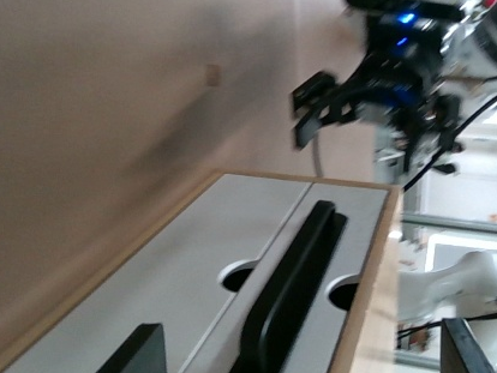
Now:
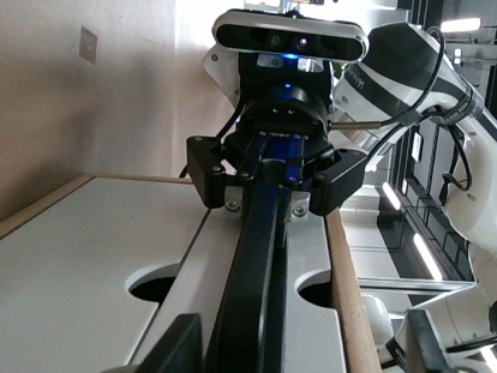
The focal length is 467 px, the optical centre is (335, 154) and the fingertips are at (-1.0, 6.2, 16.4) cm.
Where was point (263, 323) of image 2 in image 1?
[267, 327]
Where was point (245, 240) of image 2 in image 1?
[293, 247]
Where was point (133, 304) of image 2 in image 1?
[219, 293]
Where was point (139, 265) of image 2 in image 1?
[232, 260]
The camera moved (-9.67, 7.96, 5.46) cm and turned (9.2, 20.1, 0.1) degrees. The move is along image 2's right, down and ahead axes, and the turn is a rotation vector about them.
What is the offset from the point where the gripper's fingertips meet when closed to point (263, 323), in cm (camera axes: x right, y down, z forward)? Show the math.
Match in image 1: (267, 327)
Lens distortion: small
Corrected for the turn = (267, 327) rotated by (-9.2, -20.1, -0.1) degrees = (68, 450)
Shift in x = 68 - 263 = -195 px
Pixels from centre = 68 - 335 = -267 px
Depth = (focal length × move right - pixels from centre × move ahead) / shift = (467 × (-9.67) - (-267) × 5.46) / (-195) = (-4515.89 - (-1457.82)) / (-195) = -3058.07 / (-195) = 15.7 cm
Right of the camera = (x - centre x) × depth / focal length = (263 - 335) × 15.7 / 467 = -2.4 cm
Down from the camera = (y - centre y) × depth / focal length = (323 - 154) × 15.7 / 467 = 5.7 cm
Offset = (right, down, depth) - fingertips = (-2.4, 5.7, 15.7) - (-1.0, 6.2, 16.4) = (-1.4, -0.5, -0.7) cm
Between the fingers? yes
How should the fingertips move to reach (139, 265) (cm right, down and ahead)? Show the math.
Match in image 1: (232, 260)
Lens distortion: small
Corrected for the turn = (232, 260) rotated by (-9.2, -20.1, -0.1) degrees = (24, 369)
Shift in x = 24 - 139 = -115 px
Pixels from centre = 24 - 335 = -311 px
Depth = (focal length × move right - pixels from centre × move ahead) / shift = (467 × (-9.67) - (-311) × 5.46) / (-115) = (-4515.89 - (-1698.06)) / (-115) = -2817.83 / (-115) = 24.5 cm
Right of the camera = (x - centre x) × depth / focal length = (139 - 335) × 24.5 / 467 = -10.3 cm
Down from the camera = (y - centre y) × depth / focal length = (265 - 154) × 24.5 / 467 = 5.8 cm
Offset = (right, down, depth) - fingertips = (-10.3, 5.8, 24.5) - (-1.0, 6.2, 16.4) = (-9.3, -0.4, 8.1) cm
Between the fingers? no
